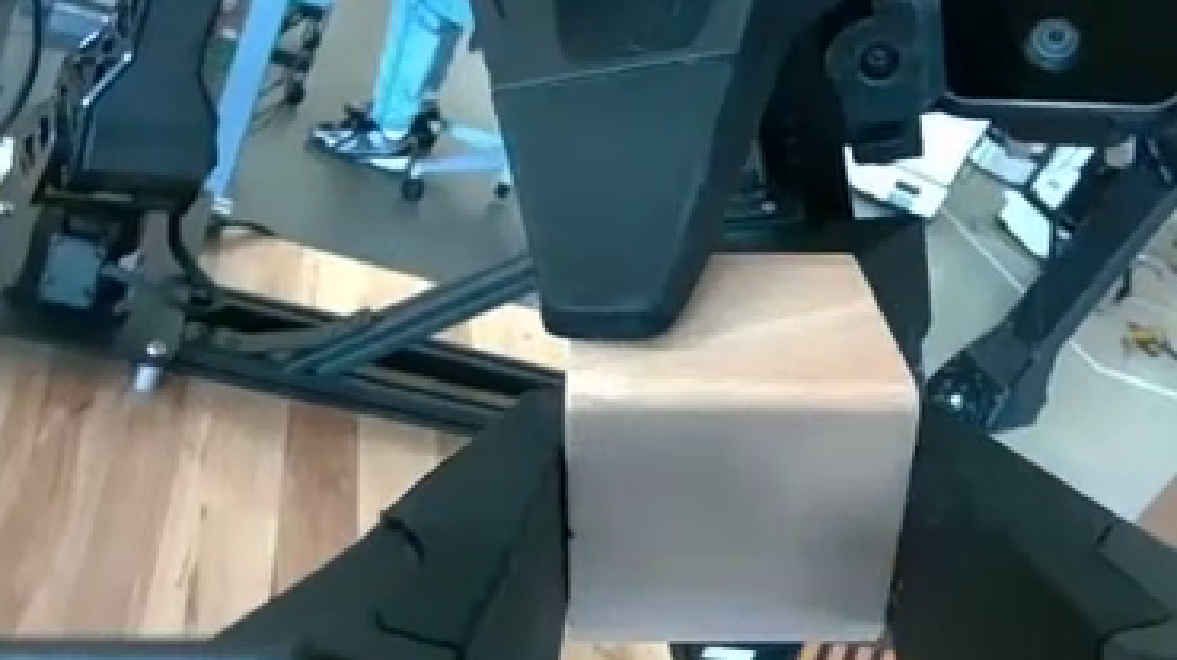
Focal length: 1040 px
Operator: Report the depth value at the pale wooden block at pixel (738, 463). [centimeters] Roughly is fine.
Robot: 9
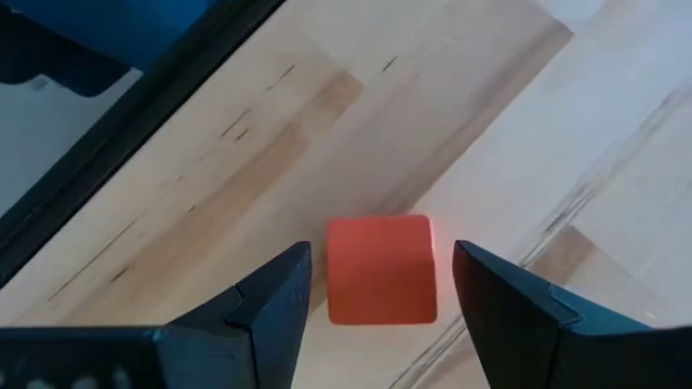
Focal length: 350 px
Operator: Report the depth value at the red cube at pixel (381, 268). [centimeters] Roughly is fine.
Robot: 10
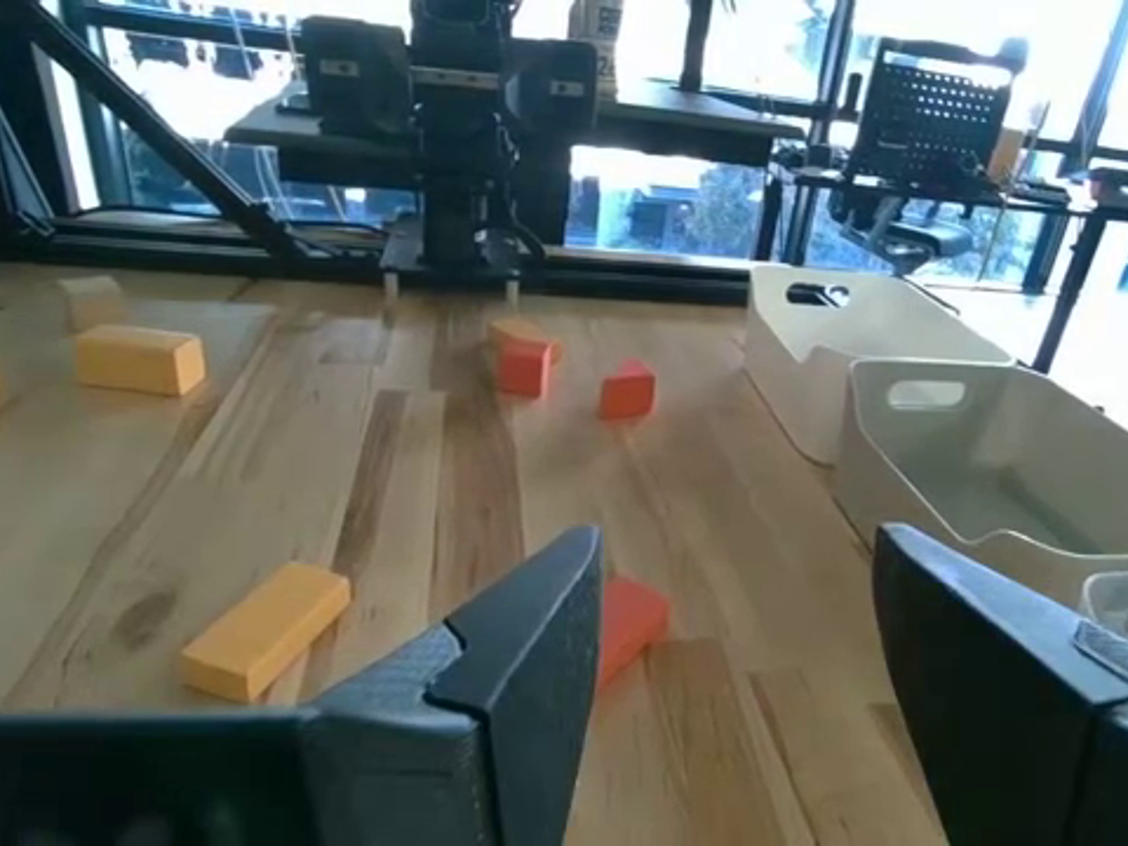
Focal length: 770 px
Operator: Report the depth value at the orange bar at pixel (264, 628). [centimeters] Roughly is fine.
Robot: 29
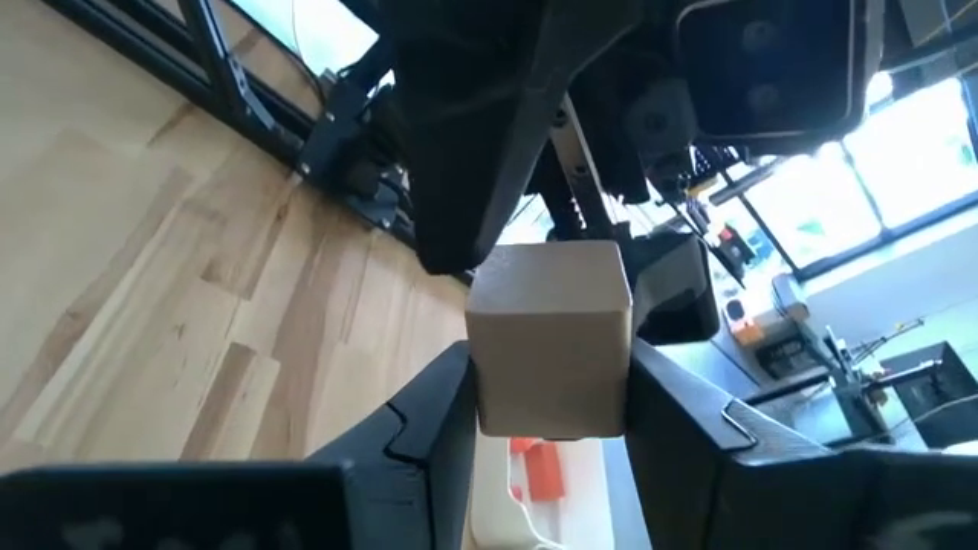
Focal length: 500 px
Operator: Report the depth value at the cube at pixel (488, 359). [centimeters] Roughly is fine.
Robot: 9
